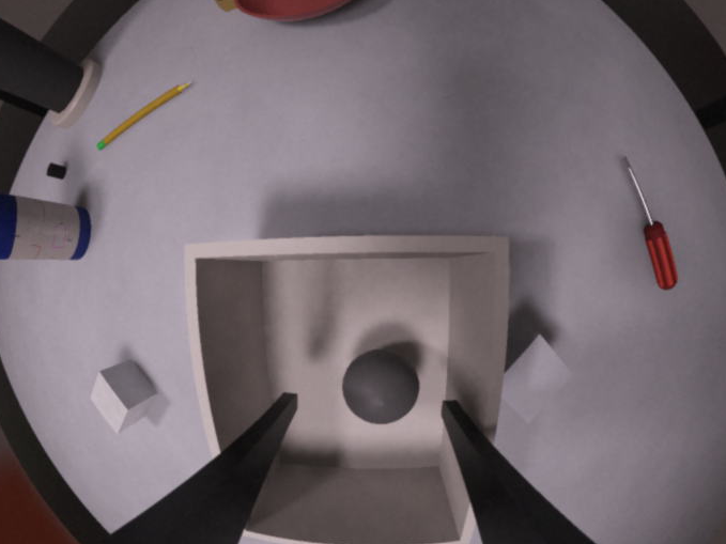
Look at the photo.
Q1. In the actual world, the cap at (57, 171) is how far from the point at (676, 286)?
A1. The direct distance between the cap at (57, 171) and the point at (676, 286) works out to 25.1 inches.

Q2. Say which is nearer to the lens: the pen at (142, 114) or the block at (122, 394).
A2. The pen at (142, 114) and the block at (122, 394) differ in depth, and the closer of them is the block.

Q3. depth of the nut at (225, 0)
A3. From where the picture was taken, the nut at (225, 0) is about 6.5 inches away.

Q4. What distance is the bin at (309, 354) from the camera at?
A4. Relative to the camera, the bin at (309, 354) sits at a depth of 7.0 inches.

